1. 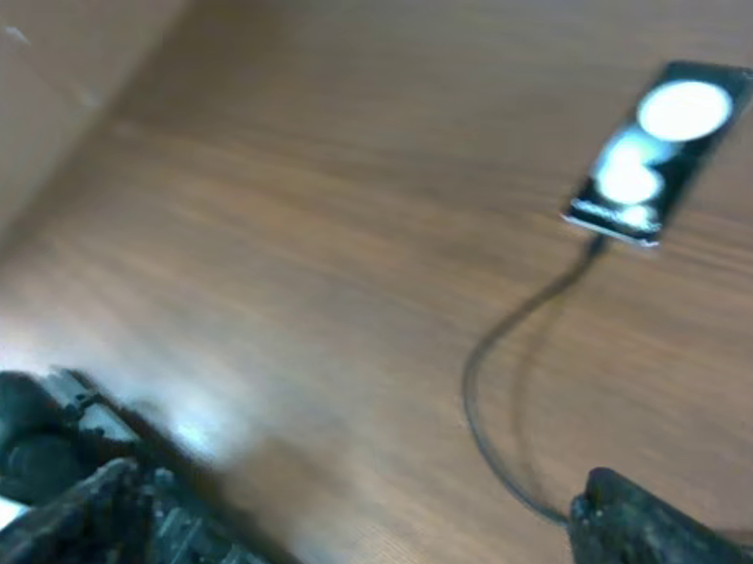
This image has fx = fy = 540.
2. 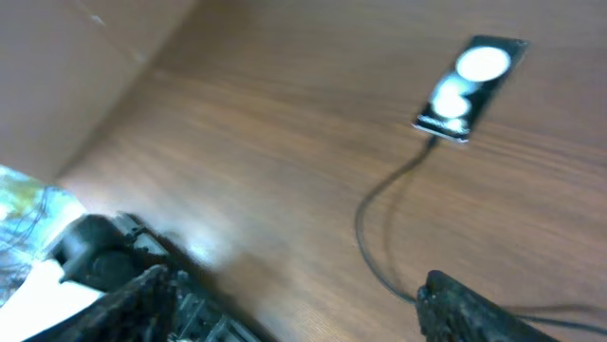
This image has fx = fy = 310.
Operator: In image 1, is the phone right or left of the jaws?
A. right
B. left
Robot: A
